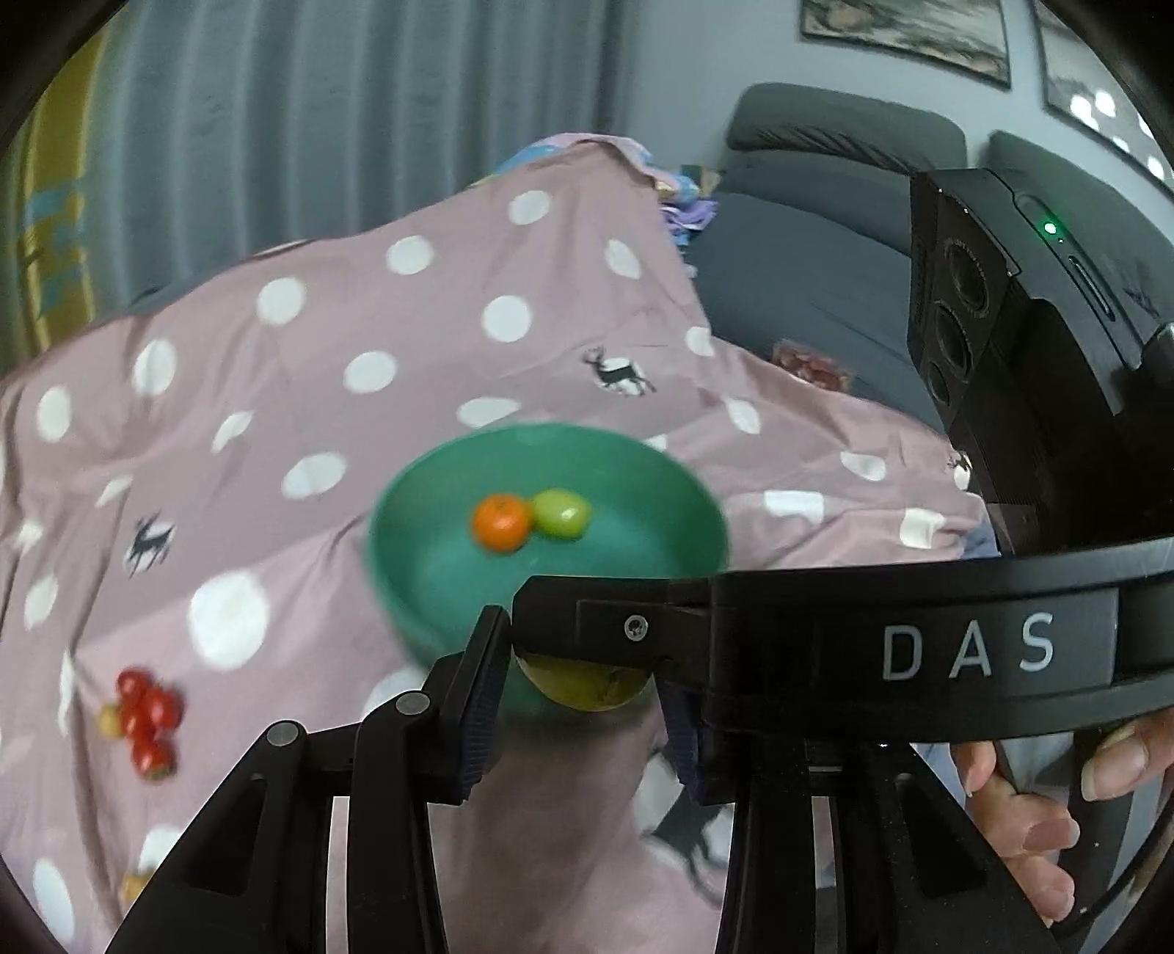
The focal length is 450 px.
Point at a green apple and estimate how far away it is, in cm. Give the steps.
Location: (560, 511)
Opposite edges: (532, 513), (591, 513)
Span in pixels = 591 - 532 = 59 px
Physical span: about 4.3 cm
Distance = focal length * physical span / span in pixels = 450 * 4.3 / 59 = 32.8 cm
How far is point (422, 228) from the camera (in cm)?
55.2
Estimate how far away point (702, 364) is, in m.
0.632
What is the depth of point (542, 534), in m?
0.337
